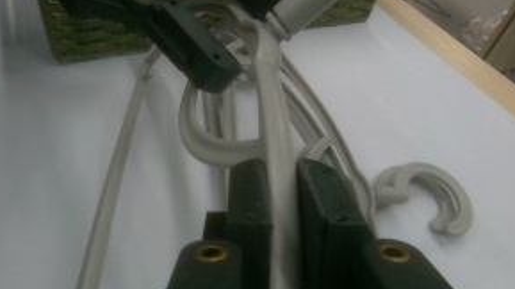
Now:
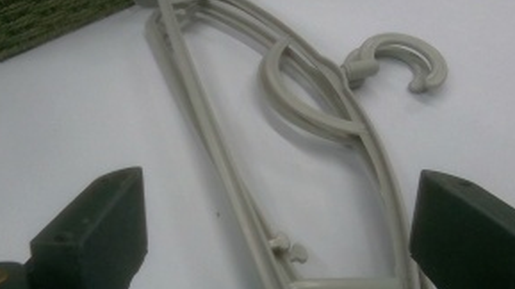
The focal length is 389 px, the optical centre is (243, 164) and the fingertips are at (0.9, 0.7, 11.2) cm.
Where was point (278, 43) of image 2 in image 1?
[324, 140]
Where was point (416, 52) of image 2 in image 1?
[448, 191]
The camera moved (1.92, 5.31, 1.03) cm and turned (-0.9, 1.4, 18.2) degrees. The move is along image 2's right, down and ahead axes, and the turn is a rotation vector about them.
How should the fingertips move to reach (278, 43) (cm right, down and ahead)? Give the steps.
Match in image 1: (324, 140)
Lens distortion: small
Corrected for the turn = (324, 140) rotated by (0.9, -1.4, -18.2) degrees = (302, 112)
Shift in y = 112 - 43 = 69 px
Pixels from centre = 112 - 164 = -52 px
Depth = (focal length × move down - pixels from centre × move ahead) / shift = (389 × 5.31 - (-52) × 1.03) / 69 = (2065.59 - (-53.56)) / 69 = 2119.15 / 69 = 30.7 cm
Right of the camera = (x - centre x) × depth / focal length = (278 - 243) × 30.7 / 389 = 2.8 cm
Down from the camera = (y - centre y) × depth / focal length = (43 - 164) × 30.7 / 389 = -9.5 cm
Offset = (right, down, depth) - fingertips = (2.8, -9.5, 30.7) - (0.9, 0.7, 11.2) = (1.9, -10.2, 19.5) cm
Would the fingertips close on that exact spot? no
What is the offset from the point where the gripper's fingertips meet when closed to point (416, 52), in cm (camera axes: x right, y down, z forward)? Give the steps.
Match in image 1: (448, 191)
Lens distortion: small
Corrected for the turn = (448, 191) rotated by (0.9, -1.4, -18.2) degrees = (433, 122)
Shift in y = 122 - 52 = 70 px
Pixels from centre = 122 - 164 = -42 px
Depth = (focal length × move down - pixels from centre × move ahead) / shift = (389 × 5.31 - (-42) × 1.03) / 70 = (2065.59 - (-43.26)) / 70 = 2108.85 / 70 = 30.1 cm
Right of the camera = (x - centre x) × depth / focal length = (416 - 243) × 30.1 / 389 = 13.4 cm
Down from the camera = (y - centre y) × depth / focal length = (52 - 164) × 30.1 / 389 = -8.7 cm
Offset = (right, down, depth) - fingertips = (13.4, -8.7, 30.1) - (0.9, 0.7, 11.2) = (12.5, -9.4, 18.9) cm
Would the fingertips close on that exact spot? no
